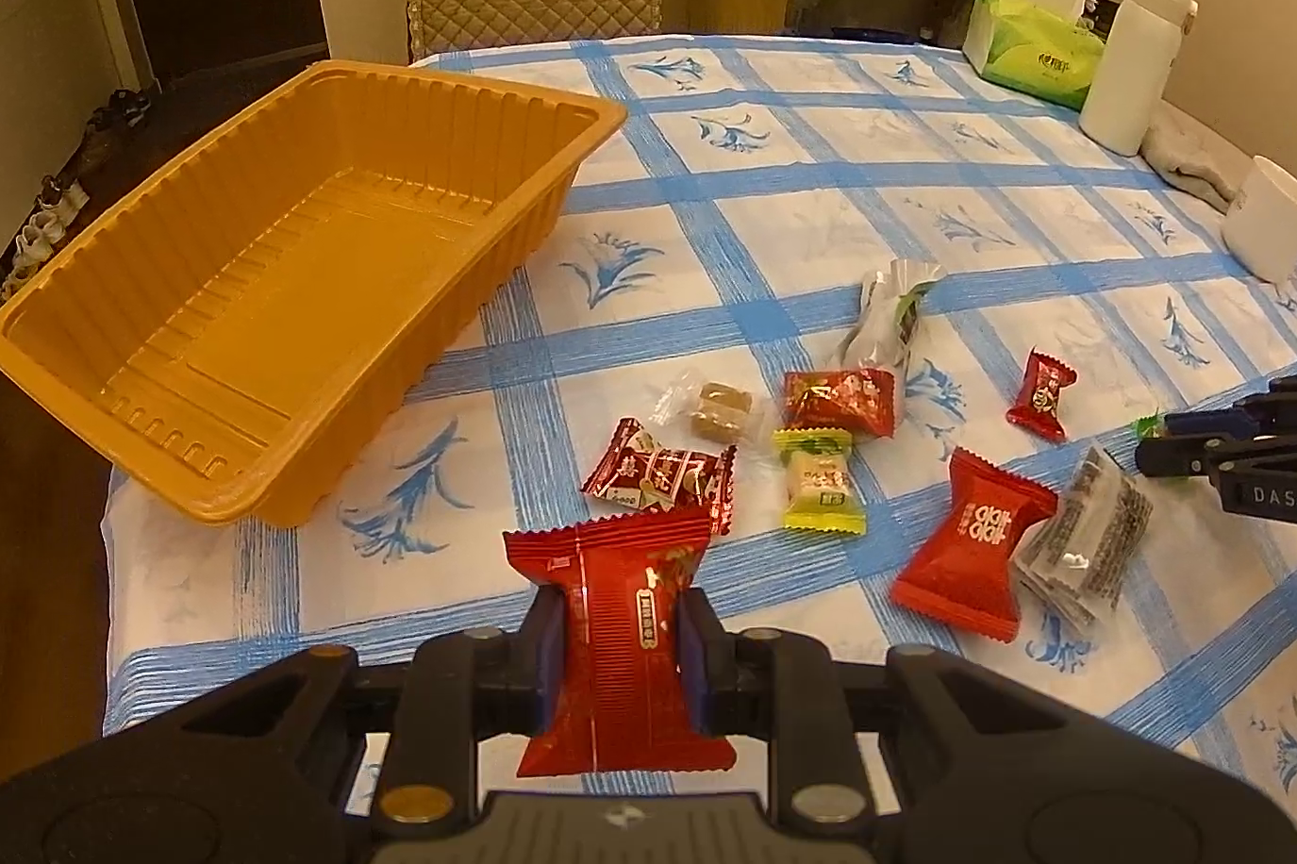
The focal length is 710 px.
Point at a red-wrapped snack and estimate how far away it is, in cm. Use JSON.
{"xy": [1037, 410], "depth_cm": 28.4}
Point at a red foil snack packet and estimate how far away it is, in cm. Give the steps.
Location: (639, 474)
Edge pixels: (603, 454), (733, 493)
Size in pixels = √((733 − 603)² + (493 − 454)²) = 136 px
Real size ≈ 4.9 cm
Depth = focal length × real size / size in pixels = 710 × 4.9 / 136 = 25.6 cm
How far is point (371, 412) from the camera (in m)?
0.256
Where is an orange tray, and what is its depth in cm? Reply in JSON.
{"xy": [241, 321], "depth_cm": 31.5}
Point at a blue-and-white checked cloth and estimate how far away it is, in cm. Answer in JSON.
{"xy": [717, 240], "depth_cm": 36.3}
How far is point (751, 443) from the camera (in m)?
0.279
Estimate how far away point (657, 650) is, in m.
0.143
